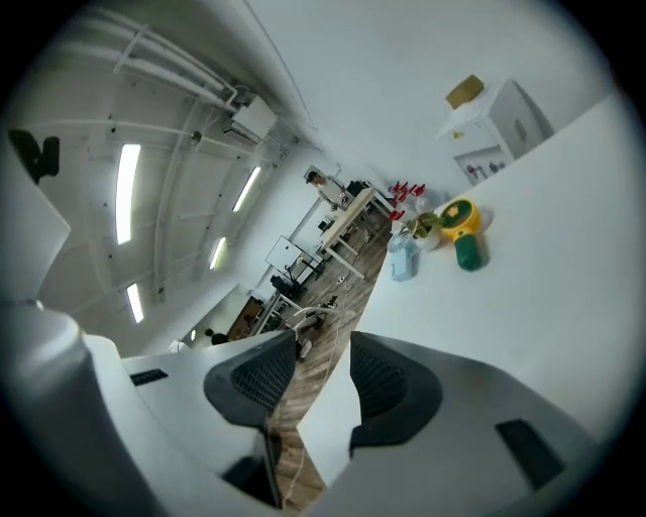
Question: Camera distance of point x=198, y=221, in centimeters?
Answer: It's 335.8cm away.

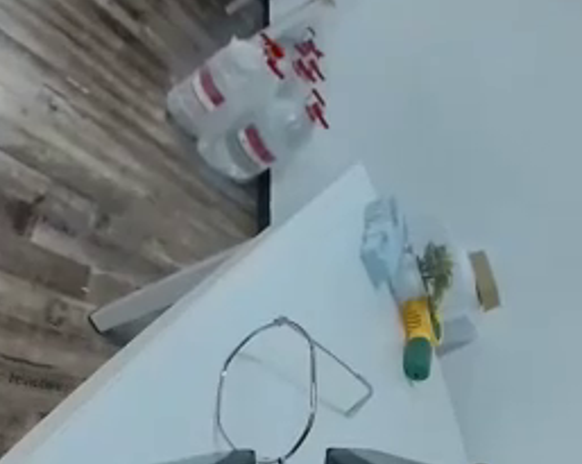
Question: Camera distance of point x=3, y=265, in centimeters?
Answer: It's 67.0cm away.

